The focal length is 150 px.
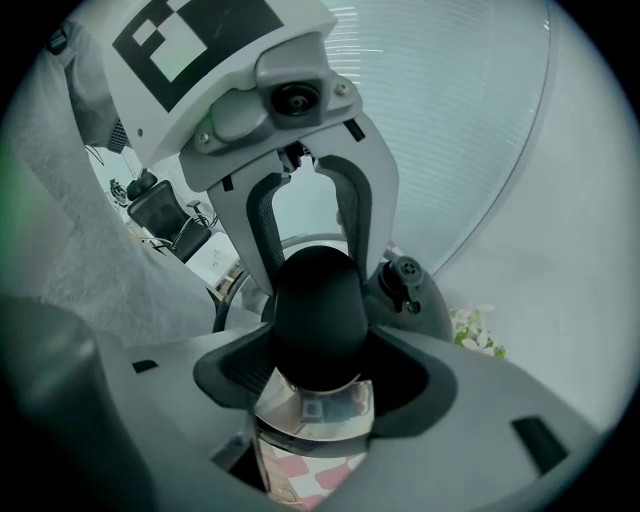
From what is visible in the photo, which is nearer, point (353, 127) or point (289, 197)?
point (353, 127)

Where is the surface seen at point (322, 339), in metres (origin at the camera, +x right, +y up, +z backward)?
(0.001, -0.057, -0.092)

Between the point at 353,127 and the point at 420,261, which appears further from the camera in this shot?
the point at 420,261

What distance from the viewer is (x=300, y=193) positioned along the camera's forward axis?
2.022 ft

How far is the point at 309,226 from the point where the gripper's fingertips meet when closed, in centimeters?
65.6

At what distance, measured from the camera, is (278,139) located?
0.065 metres

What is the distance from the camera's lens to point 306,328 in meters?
0.097

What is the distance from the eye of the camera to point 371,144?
6.8cm

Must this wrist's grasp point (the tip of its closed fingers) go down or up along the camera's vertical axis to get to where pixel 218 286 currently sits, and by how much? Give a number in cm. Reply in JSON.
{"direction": "down", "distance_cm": 16.3}

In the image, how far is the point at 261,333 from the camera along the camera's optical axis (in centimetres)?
8.5

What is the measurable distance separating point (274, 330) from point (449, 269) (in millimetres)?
746

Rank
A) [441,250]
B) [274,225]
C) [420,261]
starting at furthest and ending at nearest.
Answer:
[420,261], [441,250], [274,225]

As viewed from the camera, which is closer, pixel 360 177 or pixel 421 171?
pixel 360 177

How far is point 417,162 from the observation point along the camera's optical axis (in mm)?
361

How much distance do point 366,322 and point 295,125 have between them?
4.95 inches

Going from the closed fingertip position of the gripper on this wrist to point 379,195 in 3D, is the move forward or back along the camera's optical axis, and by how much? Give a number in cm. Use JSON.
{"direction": "back", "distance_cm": 2.6}

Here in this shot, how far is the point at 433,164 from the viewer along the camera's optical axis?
1.123ft

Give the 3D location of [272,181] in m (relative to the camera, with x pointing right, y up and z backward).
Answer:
(-0.028, 0.041, -0.080)

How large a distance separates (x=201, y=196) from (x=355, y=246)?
134.6 centimetres

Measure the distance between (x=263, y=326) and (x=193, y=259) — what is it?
1.218 meters

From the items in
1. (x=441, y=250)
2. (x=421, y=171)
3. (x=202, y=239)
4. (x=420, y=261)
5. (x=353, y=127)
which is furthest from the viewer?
(x=202, y=239)

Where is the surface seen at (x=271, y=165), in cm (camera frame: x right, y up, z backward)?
(-2.6, 4.6, -7.1)

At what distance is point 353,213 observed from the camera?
9.9 cm

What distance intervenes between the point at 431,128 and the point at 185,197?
1.734 m

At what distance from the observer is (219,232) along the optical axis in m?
1.109

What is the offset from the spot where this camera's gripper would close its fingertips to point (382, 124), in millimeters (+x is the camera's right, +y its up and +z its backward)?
(178, 409, -220)

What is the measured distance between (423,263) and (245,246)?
0.731 metres
